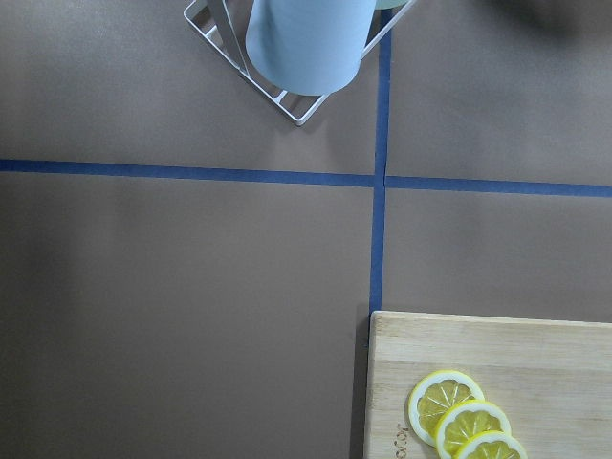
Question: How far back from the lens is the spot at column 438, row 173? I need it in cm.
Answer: About 36.6 centimeters.

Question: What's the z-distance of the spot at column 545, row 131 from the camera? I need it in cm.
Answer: About 36.8 centimeters.

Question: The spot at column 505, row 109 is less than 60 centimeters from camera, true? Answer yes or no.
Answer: Yes.

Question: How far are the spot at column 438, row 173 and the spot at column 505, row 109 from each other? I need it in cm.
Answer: About 7.8 centimeters.

